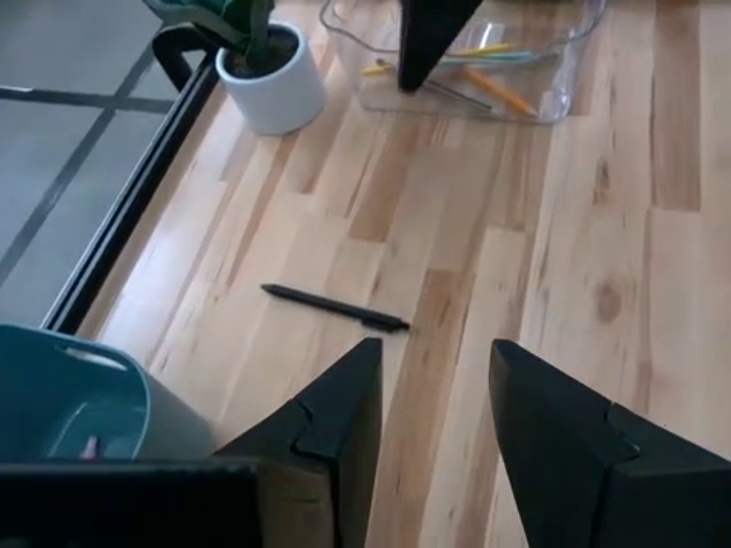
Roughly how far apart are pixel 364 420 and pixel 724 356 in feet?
1.239

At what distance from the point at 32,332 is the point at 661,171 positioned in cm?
51.7

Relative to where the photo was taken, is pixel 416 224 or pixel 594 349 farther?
pixel 416 224

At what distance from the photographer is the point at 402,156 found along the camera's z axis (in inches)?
19.86

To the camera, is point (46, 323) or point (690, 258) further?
point (46, 323)

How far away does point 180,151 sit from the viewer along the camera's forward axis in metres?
0.584

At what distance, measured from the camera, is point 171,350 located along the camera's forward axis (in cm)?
45.8

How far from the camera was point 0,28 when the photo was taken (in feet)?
8.627

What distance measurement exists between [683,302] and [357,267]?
272mm

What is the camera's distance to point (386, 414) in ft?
1.260

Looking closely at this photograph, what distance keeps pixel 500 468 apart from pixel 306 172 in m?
0.342

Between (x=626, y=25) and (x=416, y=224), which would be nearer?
(x=416, y=224)

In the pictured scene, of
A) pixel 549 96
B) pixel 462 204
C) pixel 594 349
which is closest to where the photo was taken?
pixel 594 349

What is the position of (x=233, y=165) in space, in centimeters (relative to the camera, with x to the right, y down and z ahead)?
(-14.4, -12.0, 55.3)

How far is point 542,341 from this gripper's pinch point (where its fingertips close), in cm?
30.1

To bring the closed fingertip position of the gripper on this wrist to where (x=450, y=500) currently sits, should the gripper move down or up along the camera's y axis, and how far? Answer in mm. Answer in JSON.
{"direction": "down", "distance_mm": 141}

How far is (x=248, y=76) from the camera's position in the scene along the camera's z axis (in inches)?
20.22

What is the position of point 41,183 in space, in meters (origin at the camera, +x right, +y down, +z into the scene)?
(-1.238, -0.347, 1.967)

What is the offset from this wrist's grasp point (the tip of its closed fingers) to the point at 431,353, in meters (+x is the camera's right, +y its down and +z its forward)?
(0.037, 0.045, 0.290)

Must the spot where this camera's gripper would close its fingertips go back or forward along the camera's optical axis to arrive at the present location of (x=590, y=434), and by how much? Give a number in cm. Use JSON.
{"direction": "back", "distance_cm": 4.5}

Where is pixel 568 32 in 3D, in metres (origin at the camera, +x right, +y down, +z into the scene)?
(0.226, -0.269, 0.533)

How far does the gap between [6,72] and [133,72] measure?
28.43 inches

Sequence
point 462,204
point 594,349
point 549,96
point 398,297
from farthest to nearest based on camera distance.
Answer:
point 549,96 → point 462,204 → point 398,297 → point 594,349

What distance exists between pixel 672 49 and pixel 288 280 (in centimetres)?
46.1

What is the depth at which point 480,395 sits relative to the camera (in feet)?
1.226

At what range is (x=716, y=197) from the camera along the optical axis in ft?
1.322

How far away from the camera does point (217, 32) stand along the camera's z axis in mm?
469
